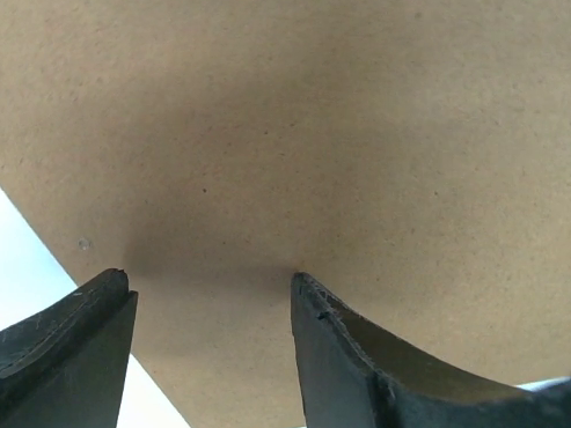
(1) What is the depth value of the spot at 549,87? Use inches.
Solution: 4.8
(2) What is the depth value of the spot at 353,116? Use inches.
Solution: 5.0
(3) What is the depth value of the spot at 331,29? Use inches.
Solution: 4.5
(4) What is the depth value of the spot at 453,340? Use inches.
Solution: 6.4
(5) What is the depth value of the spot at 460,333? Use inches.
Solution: 6.3
